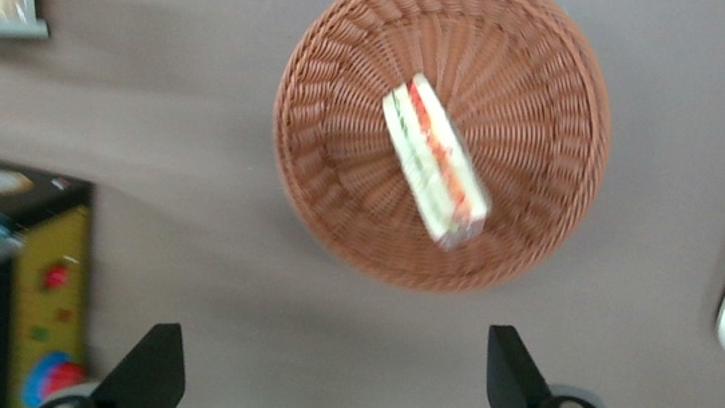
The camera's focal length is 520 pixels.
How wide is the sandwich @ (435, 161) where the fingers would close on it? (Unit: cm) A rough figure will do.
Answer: 5 cm
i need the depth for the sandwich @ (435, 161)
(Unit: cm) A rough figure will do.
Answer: 42 cm
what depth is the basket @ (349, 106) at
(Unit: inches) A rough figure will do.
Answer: 20 in
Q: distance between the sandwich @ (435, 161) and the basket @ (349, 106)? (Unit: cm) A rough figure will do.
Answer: 12 cm
